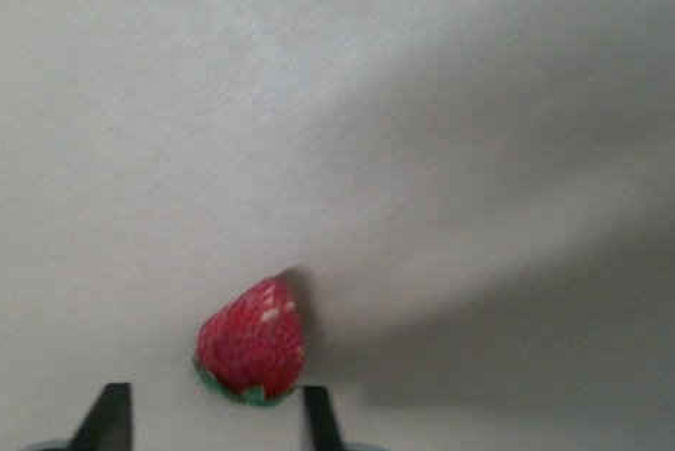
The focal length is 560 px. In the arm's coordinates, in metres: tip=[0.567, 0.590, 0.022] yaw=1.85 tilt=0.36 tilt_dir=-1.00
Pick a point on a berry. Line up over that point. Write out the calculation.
Berry: at (252, 342)
Where the gripper would land: (232, 396)
Error right in the image ≈ 0.008 m
Error up in the image ≈ 0.020 m
Image right, in the arm's axes = (cos(yaw), sin(yaw)) = (cos(1.85), sin(1.85)) = (-0.276, 0.961)
Image up, in the arm's axes = (-sin(yaw), cos(yaw)) = (-0.961, -0.276)
Move = error right × image right + error up × image up = 0.008 × (-0.276, 0.961) + 0.020 × (-0.961, -0.276) = (-0.021, 0.002) m
Target = tip + move = (0.567, 0.590) + (-0.021, 0.002) = (0.546, 0.592) m
Distance to move = √((-0.021)² + 0.002²) = 0.021 m
Already lined up (within 0.02 m)? 0.021 ≥ 0.02, so no
